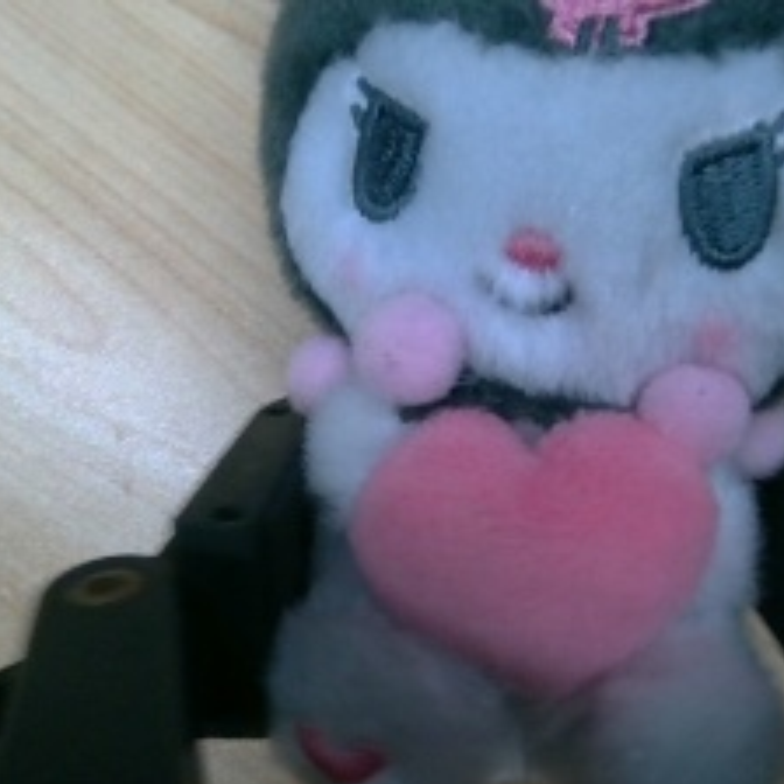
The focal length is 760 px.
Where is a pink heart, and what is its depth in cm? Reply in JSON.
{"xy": [530, 547], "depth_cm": 5.4}
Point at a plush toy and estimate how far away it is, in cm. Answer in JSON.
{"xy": [614, 197], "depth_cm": 5.9}
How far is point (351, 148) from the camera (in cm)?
6.4
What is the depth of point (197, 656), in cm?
6.8
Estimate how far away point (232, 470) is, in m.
0.072
